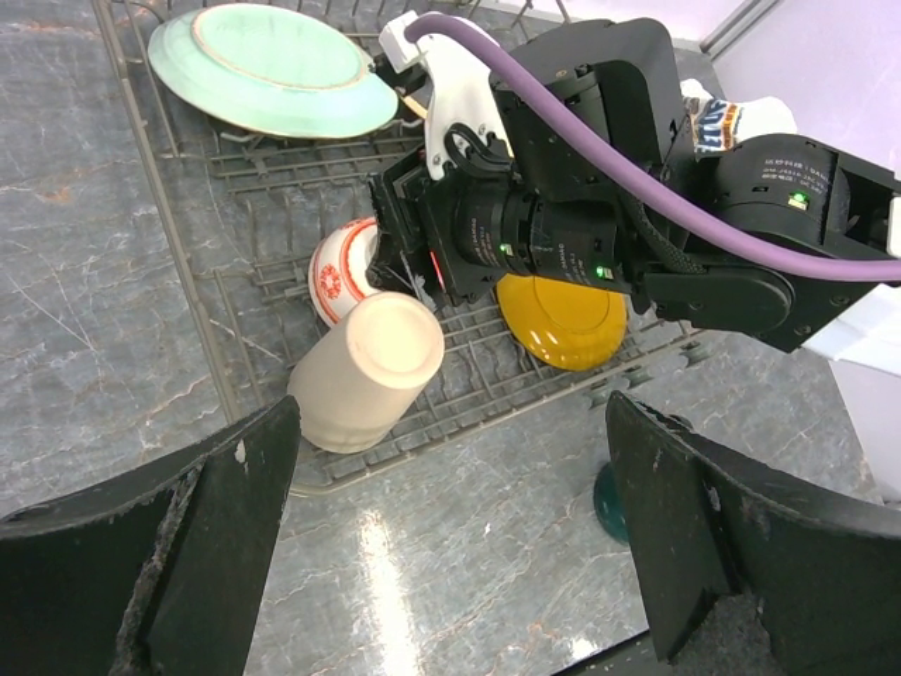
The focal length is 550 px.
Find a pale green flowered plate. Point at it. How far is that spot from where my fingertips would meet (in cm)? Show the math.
Where the fingertips would meet: at (452, 409), depth ≈ 14.9 cm
Pale green flowered plate: at (269, 72), depth ≈ 42.2 cm
Ahead = object depth - fingertip depth = 42.2 - 14.9 = 27.3 cm
Right of the fingertips ≈ -14.4 cm
Down from the fingertips ≈ -22.5 cm
Distance = √(ahead² + right² + down²) = √(27.3² + (-14.4)² + (-22.5)²) = 38.2 cm
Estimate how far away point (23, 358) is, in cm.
36.5
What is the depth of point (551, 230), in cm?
26.8
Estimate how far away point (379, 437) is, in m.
0.383
